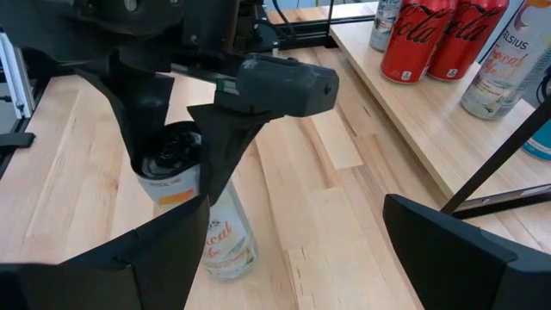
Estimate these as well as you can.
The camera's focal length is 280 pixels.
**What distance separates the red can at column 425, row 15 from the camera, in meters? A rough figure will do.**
Its depth is about 0.34m.

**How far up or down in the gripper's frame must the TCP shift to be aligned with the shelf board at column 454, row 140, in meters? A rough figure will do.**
Move the gripper 0.05m down.

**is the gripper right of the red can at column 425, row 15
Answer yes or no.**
no

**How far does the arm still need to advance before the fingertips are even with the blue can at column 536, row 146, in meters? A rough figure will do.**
0.21m.

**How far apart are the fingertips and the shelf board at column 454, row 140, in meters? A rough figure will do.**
Distance is 0.32m.

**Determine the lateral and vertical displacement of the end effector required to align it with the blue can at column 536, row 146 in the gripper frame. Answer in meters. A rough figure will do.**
Go 0.29m to the right and 0.05m down.

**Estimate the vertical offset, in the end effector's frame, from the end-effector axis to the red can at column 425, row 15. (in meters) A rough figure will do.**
Looks like 0.10m up.

